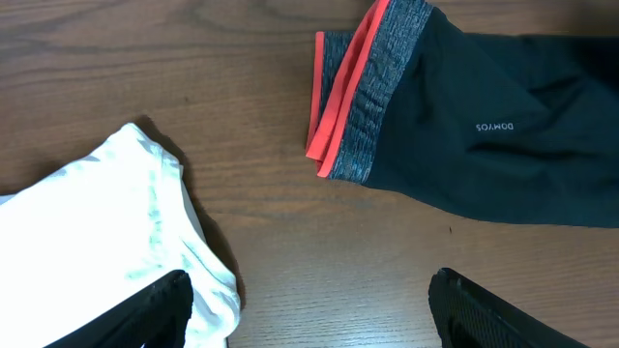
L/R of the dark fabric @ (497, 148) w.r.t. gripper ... right
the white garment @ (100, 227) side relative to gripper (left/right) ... left
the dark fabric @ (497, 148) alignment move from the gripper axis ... right: 187 mm, then down: 42 mm
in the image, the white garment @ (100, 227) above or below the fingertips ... above
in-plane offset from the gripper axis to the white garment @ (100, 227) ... left: 191 mm, then down: 95 mm
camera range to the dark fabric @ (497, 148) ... 313 mm
